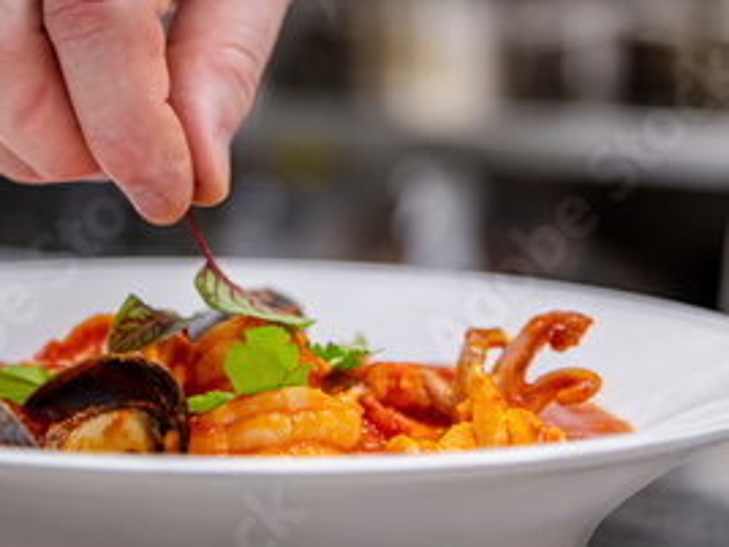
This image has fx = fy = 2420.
Q1. Tell me how far into the scene the shrimp seen at x=281, y=423 sits, measured from the camera.
A1. approximately 56.0 cm

Q2. Quick check: width of the shrimp seen at x=281, y=423?
A2. approximately 1.5 cm

Q3. the depth at the herb garnish seen at x=257, y=368?
A3. approximately 57.3 cm

